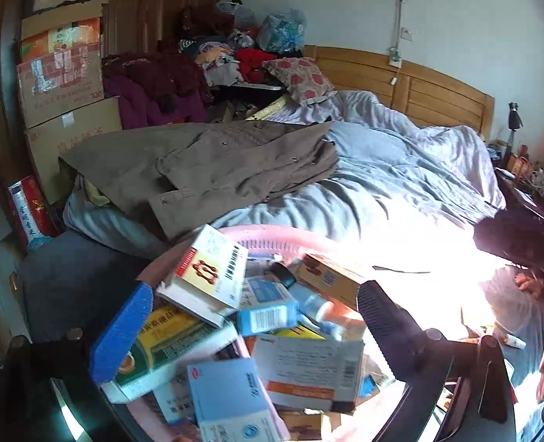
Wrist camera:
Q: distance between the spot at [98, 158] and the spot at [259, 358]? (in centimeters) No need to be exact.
53 centimeters
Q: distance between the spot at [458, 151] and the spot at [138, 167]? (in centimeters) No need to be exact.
135 centimeters
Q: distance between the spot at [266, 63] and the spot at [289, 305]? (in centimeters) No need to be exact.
128 centimeters
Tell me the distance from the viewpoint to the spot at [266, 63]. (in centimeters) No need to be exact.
111 centimeters
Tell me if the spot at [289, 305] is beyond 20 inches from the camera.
no
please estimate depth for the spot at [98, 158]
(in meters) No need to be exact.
0.44 meters
